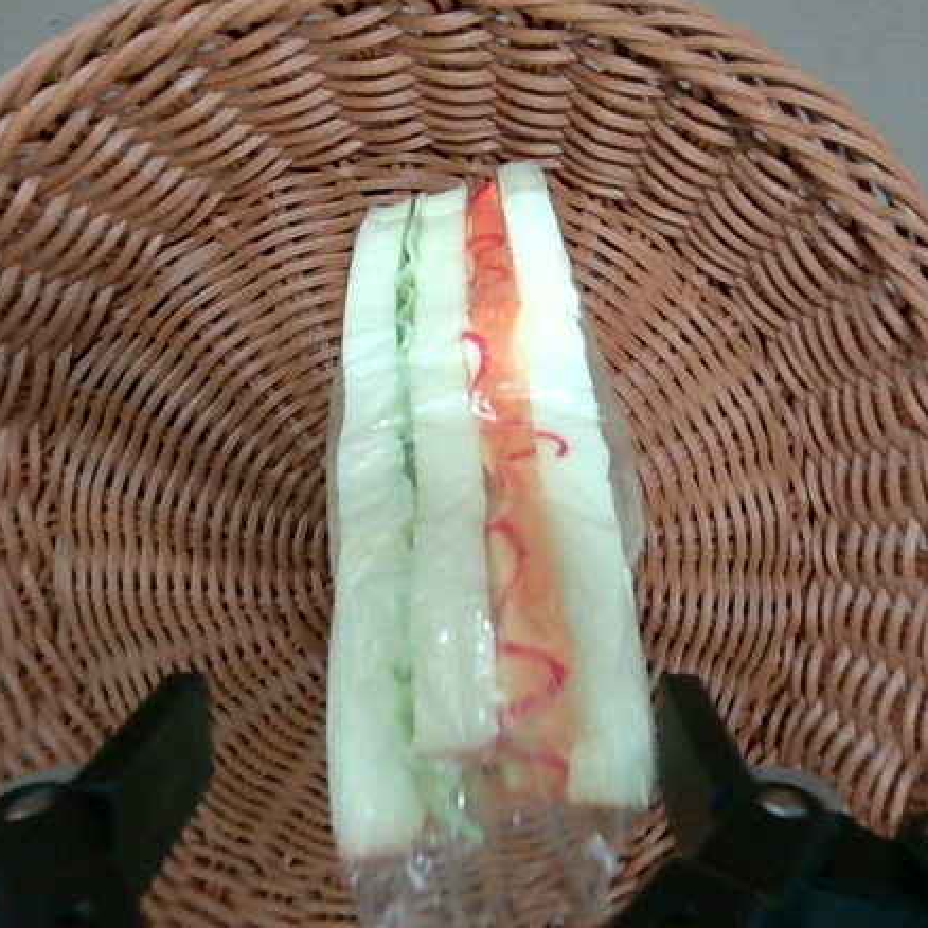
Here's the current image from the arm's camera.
After spinning the image half a turn, is the basket @ [837, 462] on the left-hand side?
A: yes B: no
A
Would tapping the basket @ [837, 462] from the right move it closer to the middle of the image?
A: yes B: no
A
